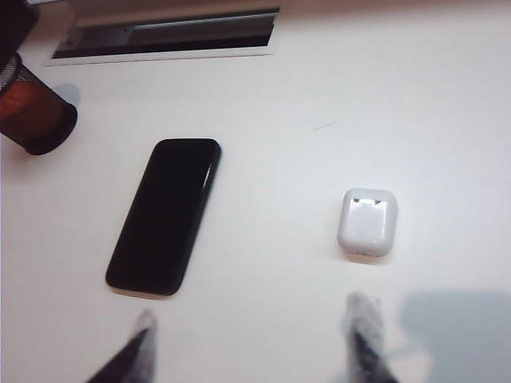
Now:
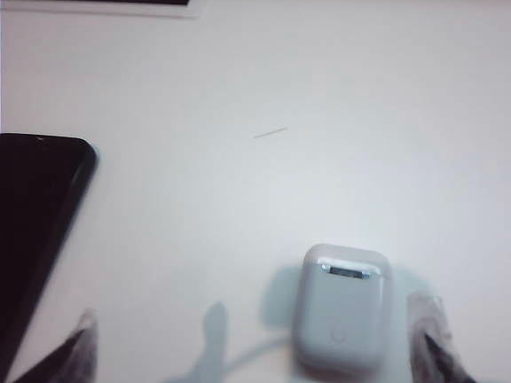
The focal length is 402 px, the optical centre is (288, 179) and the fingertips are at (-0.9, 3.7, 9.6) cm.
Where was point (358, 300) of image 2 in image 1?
[374, 215]
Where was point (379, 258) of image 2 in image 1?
[388, 193]
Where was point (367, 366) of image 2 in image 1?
[381, 251]
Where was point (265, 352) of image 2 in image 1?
[324, 247]
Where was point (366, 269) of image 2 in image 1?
[380, 199]
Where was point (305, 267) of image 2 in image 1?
[344, 201]
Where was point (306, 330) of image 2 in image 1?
[345, 231]
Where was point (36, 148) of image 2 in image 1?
[185, 146]
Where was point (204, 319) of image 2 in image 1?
[288, 233]
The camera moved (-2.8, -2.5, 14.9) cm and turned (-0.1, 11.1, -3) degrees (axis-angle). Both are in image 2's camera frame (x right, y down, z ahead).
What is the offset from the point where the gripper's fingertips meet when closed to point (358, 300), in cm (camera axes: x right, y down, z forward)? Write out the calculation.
Same point in image 1: (374, 215)
Lens distortion: small
With the camera's turn undone = (374, 215) rotated by (0.1, -11.1, 3) degrees = (293, 216)
Shift in y = 216 - 300 = -84 px
Pixels from centre = 216 - 179 = 37 px
Depth = (focal length × move down - pixels from centre × move ahead) / shift = (402 × (-2.5) - 37 × 14.9) / (-84) = (-1005 - 551.3) / (-84) = -1556.3 / (-84) = 18.5 cm
Right of the camera = (x - centre x) × depth / focal length = (358 - 288) × 18.5 / 402 = 3.2 cm
Down from the camera = (y - centre y) × depth / focal length = (300 - 179) × 18.5 / 402 = 5.6 cm
Offset = (right, down, depth) - fingertips = (3.2, 5.6, 18.5) - (-0.9, 3.7, 9.6) = (4.1, 1.9, 8.9) cm
Between the fingers? no
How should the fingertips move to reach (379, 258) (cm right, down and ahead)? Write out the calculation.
Same point in image 1: (388, 193)
Lens distortion: small
With the camera's turn undone = (388, 193) rotated by (0.1, -11.1, 3) degrees = (307, 195)
Shift in x = 307 - 379 = -72 px
Pixels from centre = 307 - 288 = 19 px
Depth = (focal length × move right - pixels from centre × move ahead) / shift = (402 × (-2.8) - 19 × 14.9) / (-72) = (-1125.6 - 283.1) / (-72) = -1408.7 / (-72) = 19.6 cm
Right of the camera = (x - centre x) × depth / focal length = (379 - 288) × 19.6 / 402 = 4.4 cm
Down from the camera = (y - centre y) × depth / focal length = (258 - 179) × 19.6 / 402 = 3.9 cm
Offset = (right, down, depth) - fingertips = (4.4, 3.9, 19.6) - (-0.9, 3.7, 9.6) = (5.3, 0.2, 10.0) cm
Between the fingers? no
